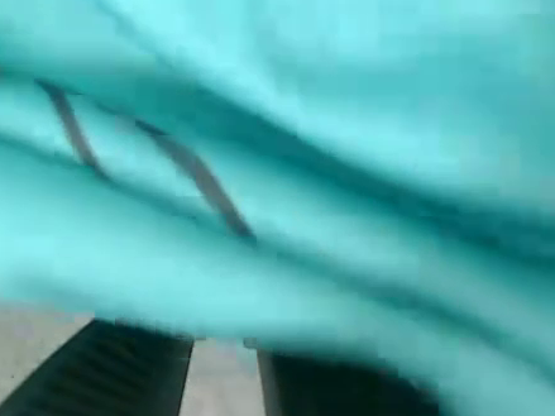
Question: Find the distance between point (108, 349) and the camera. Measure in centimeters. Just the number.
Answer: 9.8

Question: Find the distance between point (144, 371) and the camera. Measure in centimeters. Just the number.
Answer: 9.6

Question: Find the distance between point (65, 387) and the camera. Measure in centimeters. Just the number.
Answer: 8.8

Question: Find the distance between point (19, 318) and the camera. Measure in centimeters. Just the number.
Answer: 15.7

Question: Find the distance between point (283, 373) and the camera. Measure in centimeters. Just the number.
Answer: 9.8

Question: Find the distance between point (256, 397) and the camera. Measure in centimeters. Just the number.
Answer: 17.7

